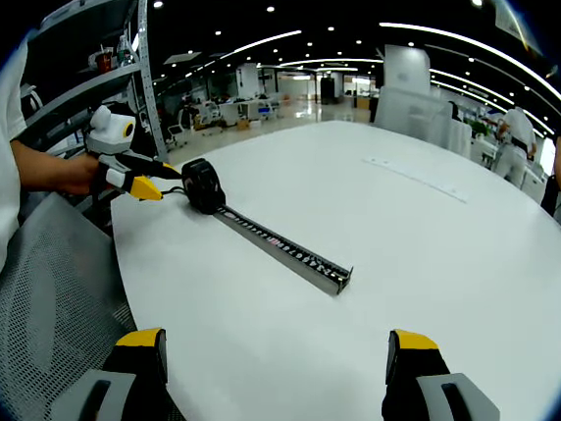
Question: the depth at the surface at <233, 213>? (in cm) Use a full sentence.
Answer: The distance between the lens and the surface at <233, 213> is 31.3 centimeters.

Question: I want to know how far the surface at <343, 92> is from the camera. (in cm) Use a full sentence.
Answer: The camera is separated from the surface at <343, 92> by 515.4 centimeters.

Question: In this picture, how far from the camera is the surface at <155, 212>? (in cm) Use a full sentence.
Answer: In this image, the depth of the surface at <155, 212> is roughly 34.6 centimeters.

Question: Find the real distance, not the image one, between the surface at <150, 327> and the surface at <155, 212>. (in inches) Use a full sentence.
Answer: The direct distance between the surface at <150, 327> and the surface at <155, 212> works out to 9.6 inches.

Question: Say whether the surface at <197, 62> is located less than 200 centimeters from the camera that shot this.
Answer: no

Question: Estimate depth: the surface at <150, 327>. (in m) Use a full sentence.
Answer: Measured from the camera, the surface at <150, 327> is 0.158 meters away.

